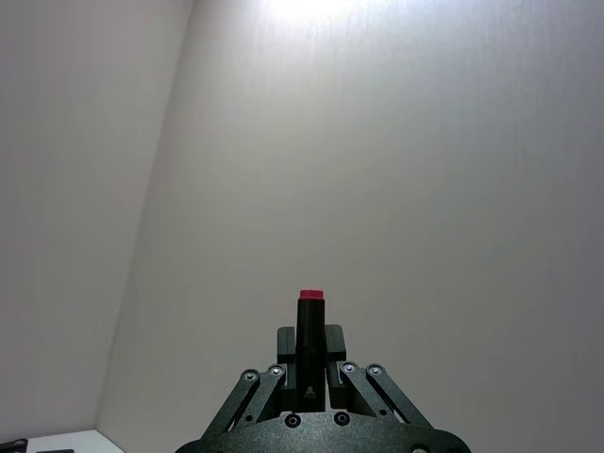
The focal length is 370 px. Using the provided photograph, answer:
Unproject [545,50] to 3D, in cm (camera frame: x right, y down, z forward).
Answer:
(25.6, -18.3, 38.1)

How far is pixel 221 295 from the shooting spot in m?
0.627

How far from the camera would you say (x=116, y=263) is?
2.490 ft

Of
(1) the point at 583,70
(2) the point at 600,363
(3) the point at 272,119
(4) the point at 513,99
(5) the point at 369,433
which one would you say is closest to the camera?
(5) the point at 369,433

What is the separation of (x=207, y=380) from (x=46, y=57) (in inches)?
23.97

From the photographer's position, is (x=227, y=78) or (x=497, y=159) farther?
(x=227, y=78)

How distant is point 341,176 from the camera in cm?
52.2

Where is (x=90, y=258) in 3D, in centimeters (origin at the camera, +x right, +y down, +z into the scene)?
(-40.6, 6.1, 71.8)

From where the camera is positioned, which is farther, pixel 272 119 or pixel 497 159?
pixel 272 119

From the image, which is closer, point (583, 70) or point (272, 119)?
point (583, 70)

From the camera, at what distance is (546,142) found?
364 mm

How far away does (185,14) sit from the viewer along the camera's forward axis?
818 mm

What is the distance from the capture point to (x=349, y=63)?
552mm

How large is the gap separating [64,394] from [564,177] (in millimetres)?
868

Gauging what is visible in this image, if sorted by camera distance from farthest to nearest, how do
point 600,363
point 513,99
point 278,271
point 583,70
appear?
point 278,271, point 513,99, point 583,70, point 600,363

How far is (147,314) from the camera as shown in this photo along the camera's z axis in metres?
0.742

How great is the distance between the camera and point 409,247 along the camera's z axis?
0.436 metres

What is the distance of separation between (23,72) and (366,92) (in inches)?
21.96

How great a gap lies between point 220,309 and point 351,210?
28.3 centimetres

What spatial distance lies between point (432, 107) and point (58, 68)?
24.70 inches

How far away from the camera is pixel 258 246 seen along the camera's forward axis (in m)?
0.597

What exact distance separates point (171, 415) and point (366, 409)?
63.0 cm

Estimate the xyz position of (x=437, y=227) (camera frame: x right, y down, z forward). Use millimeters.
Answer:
(156, 1, 419)
